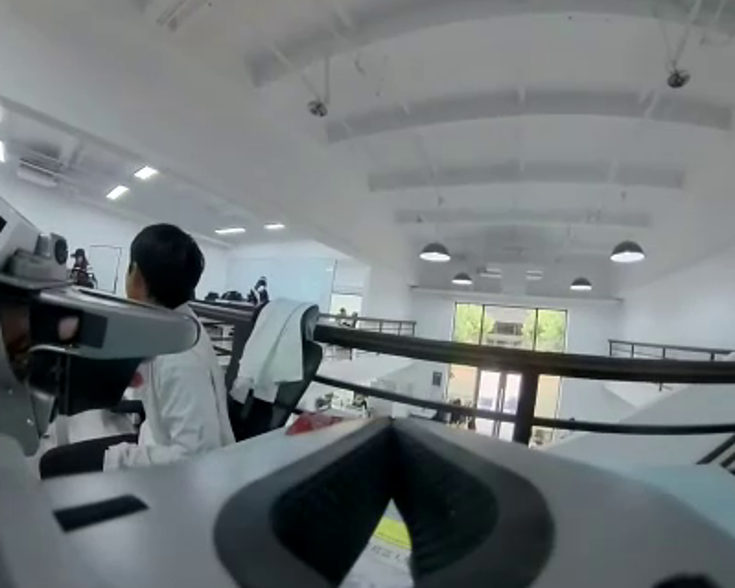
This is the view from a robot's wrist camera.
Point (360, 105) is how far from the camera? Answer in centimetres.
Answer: 318.0 centimetres
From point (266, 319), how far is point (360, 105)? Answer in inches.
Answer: 127.8 inches
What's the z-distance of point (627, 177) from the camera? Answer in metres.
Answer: 2.937 metres
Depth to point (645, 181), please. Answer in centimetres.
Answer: 279.4 centimetres
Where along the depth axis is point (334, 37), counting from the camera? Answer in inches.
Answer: 83.2 inches
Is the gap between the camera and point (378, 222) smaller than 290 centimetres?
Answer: no
